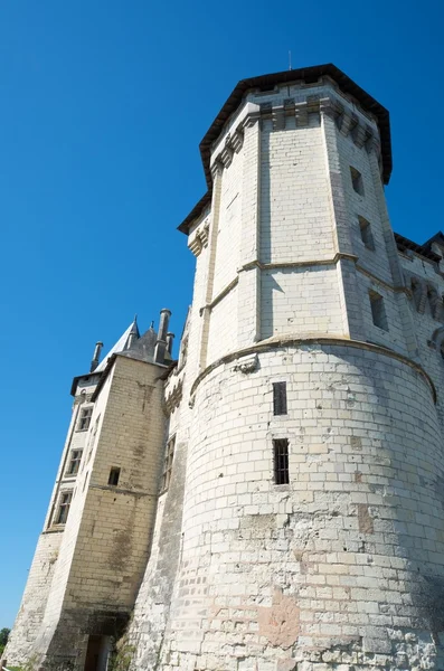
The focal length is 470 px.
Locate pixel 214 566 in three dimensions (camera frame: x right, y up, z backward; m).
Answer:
(-0.13, -3.98, -8.14)

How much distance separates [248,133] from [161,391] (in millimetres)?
10346

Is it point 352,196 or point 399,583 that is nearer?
point 399,583

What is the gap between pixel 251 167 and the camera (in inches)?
511

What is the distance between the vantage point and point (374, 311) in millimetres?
11242

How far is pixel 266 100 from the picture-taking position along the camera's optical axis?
14070mm

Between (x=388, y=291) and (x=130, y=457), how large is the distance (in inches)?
423

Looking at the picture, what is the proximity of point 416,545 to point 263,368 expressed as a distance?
4051 millimetres

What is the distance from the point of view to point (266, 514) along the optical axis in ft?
26.0

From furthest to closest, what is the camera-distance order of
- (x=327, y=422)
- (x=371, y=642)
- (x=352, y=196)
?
(x=352, y=196) > (x=327, y=422) > (x=371, y=642)

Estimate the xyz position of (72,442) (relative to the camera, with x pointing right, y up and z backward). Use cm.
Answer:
(-760, -541, -2394)

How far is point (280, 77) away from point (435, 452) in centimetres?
1162

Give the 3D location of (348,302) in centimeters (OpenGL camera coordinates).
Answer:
(272, 71, -1016)

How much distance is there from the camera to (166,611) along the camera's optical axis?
38.1 feet

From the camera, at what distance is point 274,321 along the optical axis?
10.4 meters

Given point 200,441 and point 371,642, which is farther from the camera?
point 200,441

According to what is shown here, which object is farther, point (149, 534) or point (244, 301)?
point (149, 534)

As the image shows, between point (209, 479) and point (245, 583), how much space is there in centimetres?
209

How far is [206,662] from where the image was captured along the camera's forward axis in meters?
7.35

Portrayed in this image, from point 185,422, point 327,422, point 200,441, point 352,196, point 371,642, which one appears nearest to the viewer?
point 371,642

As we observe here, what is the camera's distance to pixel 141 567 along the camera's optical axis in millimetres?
15156

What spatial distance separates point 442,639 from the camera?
701 cm

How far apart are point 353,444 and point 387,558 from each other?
1.85 meters
